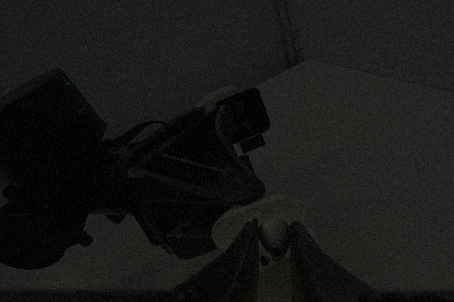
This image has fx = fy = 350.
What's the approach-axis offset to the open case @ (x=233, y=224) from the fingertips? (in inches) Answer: Approx. 0.5 inches.
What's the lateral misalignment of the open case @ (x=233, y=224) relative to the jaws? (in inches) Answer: Left: 0.8 inches.
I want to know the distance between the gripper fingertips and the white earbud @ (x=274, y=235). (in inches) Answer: Approx. 0.4 inches.
